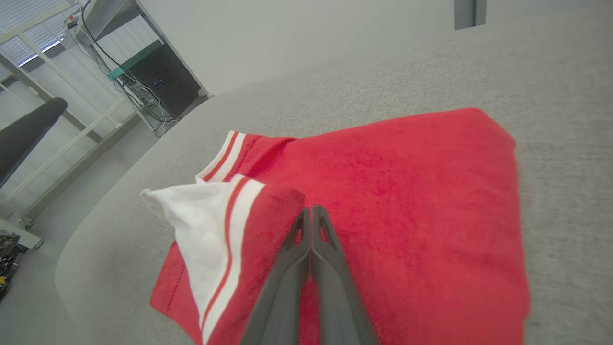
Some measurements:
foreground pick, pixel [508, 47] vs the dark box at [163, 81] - pixel [508, 47]
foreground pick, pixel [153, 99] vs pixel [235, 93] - pixel [235, 93]
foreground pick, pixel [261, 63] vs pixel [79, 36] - pixel [261, 63]
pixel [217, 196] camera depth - 104 mm
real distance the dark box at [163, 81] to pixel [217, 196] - 2244 mm
